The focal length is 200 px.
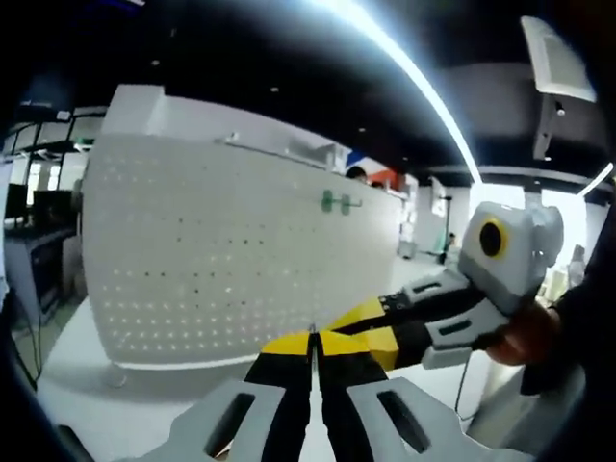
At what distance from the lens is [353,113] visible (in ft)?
8.734

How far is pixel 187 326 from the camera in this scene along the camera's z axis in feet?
0.838

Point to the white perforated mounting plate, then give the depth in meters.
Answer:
[221,249], 0.282 meters

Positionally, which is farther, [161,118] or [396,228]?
[161,118]

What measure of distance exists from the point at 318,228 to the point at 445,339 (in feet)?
1.018

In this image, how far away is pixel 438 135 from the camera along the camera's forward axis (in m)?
2.884

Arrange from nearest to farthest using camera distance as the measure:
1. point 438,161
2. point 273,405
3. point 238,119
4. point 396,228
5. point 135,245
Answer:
point 273,405 < point 135,245 < point 396,228 < point 238,119 < point 438,161

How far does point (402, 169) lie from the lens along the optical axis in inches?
177.41

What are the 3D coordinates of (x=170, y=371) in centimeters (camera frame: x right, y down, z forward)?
(-23.8, 23.0, 22.8)

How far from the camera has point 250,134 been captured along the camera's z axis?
256.1cm

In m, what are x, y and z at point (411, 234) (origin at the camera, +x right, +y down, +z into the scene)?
(2.416, -0.025, 4.535)

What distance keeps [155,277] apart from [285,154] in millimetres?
2447

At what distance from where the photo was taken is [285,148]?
114.09 inches

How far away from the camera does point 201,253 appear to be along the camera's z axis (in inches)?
10.41

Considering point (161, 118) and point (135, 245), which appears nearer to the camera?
point (135, 245)

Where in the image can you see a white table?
[144, 409]

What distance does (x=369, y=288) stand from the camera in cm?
51.5

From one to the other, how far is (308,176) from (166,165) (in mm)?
239

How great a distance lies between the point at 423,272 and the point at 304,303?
1.243 metres
